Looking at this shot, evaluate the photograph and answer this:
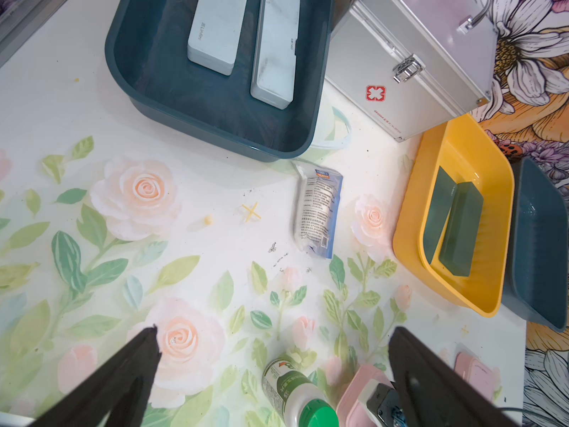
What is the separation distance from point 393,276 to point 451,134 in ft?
1.143

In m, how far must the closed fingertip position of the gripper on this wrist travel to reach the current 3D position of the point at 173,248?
0.243

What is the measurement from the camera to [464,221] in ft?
1.760

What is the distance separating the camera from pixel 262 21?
36.4 centimetres

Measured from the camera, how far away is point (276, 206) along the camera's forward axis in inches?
14.51

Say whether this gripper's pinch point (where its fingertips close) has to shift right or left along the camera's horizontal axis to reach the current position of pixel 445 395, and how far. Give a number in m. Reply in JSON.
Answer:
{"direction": "right", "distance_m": 0.048}

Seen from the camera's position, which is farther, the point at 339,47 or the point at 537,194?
the point at 537,194

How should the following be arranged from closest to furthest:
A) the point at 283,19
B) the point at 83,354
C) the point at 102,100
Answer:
the point at 83,354 → the point at 102,100 → the point at 283,19

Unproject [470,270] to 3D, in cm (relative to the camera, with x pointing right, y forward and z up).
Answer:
(39.4, 52.5, -11.3)

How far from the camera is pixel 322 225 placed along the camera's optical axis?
14.18 inches

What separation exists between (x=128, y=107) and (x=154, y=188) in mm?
101

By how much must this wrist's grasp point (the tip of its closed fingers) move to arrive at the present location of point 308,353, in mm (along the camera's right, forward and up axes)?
(37, 266, -147)

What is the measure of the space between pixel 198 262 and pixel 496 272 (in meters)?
0.578

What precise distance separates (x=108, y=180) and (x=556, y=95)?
31.14 inches

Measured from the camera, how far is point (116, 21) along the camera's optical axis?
0.757ft

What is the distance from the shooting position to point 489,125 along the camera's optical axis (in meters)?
0.591

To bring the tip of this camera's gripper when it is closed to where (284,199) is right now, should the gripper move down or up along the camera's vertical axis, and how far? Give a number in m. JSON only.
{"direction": "up", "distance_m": 0.069}

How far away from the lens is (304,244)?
0.352 m

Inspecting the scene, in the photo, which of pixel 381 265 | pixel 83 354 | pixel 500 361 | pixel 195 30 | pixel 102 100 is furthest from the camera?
pixel 500 361

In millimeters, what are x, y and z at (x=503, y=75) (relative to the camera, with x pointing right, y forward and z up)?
(436, 484, 258)

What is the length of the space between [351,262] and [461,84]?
12.12 inches

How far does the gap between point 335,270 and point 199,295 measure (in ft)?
0.710

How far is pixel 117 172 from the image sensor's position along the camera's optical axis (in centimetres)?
27.9

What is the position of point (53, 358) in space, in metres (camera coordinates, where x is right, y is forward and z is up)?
(-0.233, 0.237, -0.136)

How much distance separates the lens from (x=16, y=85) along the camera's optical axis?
246 millimetres

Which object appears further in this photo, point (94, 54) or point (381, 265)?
point (381, 265)

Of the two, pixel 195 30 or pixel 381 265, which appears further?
pixel 381 265
